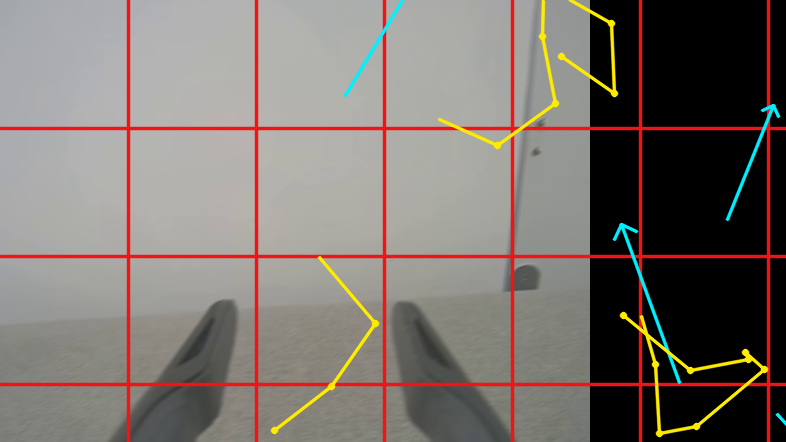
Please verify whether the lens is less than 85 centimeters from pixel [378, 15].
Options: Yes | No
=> Yes
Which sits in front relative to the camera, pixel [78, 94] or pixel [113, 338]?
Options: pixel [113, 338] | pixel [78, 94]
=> pixel [113, 338]
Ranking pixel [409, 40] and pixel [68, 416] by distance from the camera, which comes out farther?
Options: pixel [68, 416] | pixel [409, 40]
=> pixel [409, 40]
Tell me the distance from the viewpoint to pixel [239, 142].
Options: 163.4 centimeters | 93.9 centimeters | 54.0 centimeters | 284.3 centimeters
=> 54.0 centimeters
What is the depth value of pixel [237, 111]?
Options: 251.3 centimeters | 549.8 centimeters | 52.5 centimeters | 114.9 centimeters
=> 52.5 centimeters
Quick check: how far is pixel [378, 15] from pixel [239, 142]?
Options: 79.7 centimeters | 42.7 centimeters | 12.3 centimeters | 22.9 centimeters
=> 22.9 centimeters
